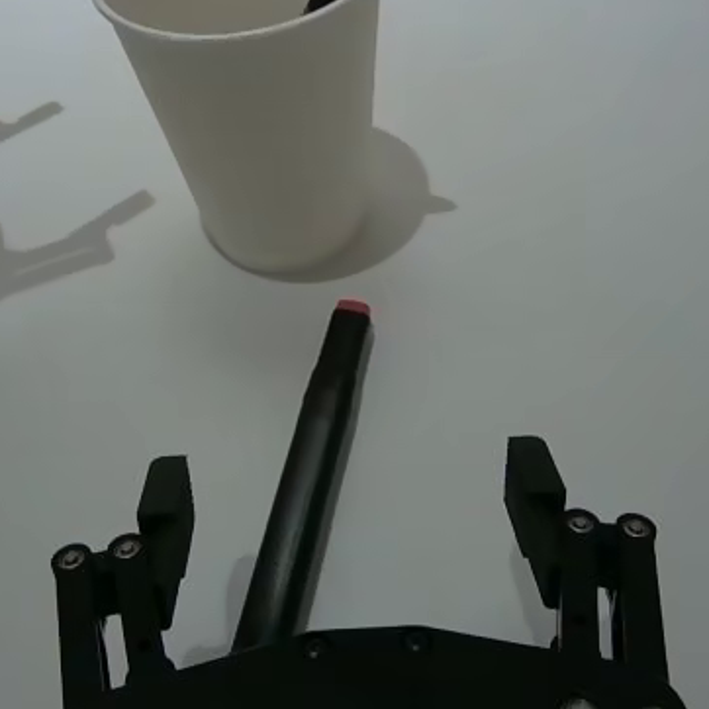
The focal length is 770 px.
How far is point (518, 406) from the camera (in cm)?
25.1
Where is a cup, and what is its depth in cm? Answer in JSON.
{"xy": [259, 89], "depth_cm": 21.8}
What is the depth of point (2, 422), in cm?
26.2
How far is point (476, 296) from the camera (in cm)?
28.2
